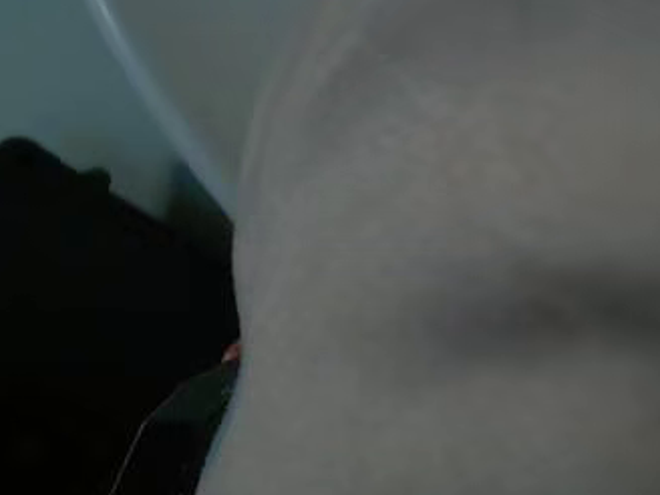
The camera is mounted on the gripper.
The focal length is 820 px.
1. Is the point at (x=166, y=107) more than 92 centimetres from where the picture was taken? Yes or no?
no
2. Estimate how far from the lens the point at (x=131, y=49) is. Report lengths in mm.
~435 millimetres
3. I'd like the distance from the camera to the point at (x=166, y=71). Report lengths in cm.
~42.2 centimetres
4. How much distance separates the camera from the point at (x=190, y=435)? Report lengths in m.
~0.069 metres
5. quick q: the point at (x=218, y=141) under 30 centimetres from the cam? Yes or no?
no
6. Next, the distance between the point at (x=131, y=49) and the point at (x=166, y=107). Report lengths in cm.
~3.6 centimetres
